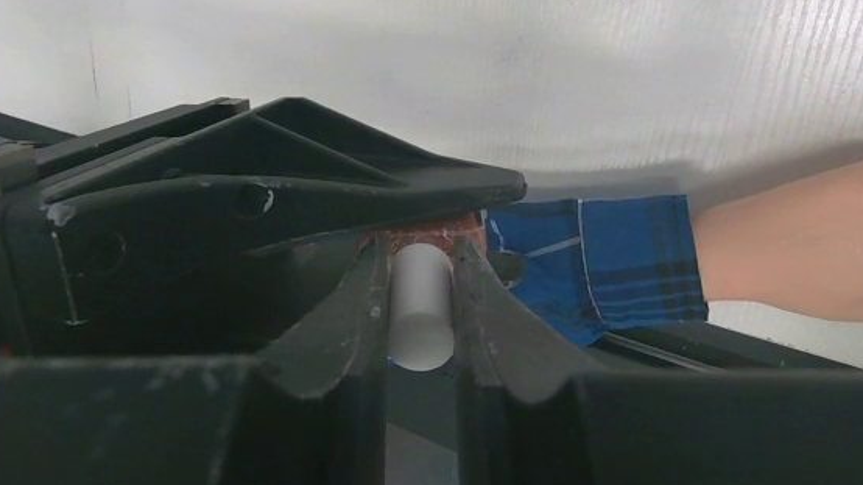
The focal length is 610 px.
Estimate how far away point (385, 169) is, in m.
0.177
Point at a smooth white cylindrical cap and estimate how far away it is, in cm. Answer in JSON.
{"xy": [419, 269], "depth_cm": 12.9}
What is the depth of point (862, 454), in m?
0.031
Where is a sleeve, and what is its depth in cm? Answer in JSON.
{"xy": [609, 262], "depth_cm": 31.0}
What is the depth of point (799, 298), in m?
0.290
